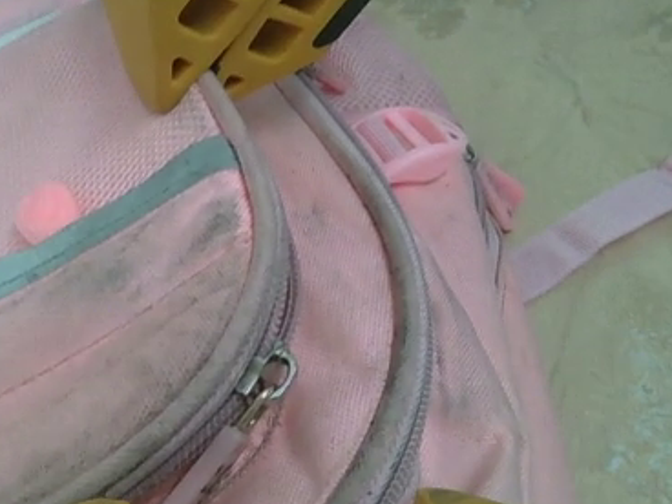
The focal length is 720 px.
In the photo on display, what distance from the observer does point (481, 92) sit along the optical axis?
373 mm

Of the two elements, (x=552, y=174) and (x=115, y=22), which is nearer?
(x=115, y=22)

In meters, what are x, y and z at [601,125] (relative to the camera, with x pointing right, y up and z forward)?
(0.121, 0.058, 0.344)

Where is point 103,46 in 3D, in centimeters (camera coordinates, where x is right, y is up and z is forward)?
(-5.6, 4.9, 16.7)

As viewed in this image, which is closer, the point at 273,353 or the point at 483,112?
the point at 273,353

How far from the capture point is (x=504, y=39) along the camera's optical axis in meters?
0.407

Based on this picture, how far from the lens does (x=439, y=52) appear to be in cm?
40.3

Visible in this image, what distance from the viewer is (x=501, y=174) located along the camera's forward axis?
300mm

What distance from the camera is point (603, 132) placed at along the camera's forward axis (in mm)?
341

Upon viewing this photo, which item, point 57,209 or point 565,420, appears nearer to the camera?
point 57,209

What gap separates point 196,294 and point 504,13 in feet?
1.156

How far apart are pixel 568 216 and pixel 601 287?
3.9 centimetres

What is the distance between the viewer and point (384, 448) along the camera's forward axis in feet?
0.412

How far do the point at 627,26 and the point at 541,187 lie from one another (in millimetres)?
145

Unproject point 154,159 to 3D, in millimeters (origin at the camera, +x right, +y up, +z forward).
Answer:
(-37, 19, 144)

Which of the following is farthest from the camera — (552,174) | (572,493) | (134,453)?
(552,174)

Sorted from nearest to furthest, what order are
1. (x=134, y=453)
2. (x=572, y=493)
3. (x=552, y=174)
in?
(x=134, y=453) < (x=572, y=493) < (x=552, y=174)

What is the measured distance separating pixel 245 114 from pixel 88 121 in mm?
38

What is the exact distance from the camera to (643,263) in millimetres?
282

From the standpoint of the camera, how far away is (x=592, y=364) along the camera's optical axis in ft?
0.825

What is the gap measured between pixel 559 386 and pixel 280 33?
157mm

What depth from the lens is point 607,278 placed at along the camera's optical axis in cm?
27.8

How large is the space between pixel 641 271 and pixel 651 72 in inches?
5.51
